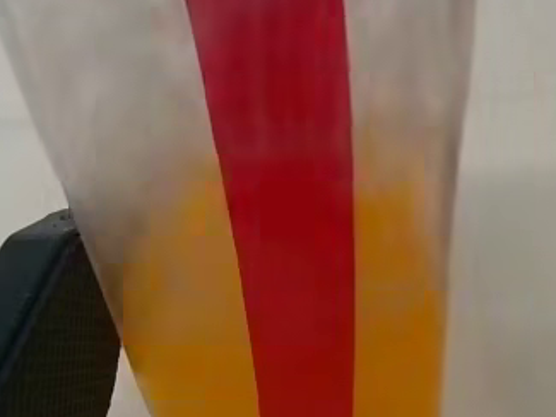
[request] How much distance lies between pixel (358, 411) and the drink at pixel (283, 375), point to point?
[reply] around 0.014 meters
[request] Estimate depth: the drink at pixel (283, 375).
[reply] around 0.079 meters
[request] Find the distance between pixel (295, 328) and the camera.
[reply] around 0.076 meters
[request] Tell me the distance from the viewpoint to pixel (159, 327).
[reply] around 0.078 meters
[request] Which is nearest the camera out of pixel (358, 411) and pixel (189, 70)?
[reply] pixel (189, 70)
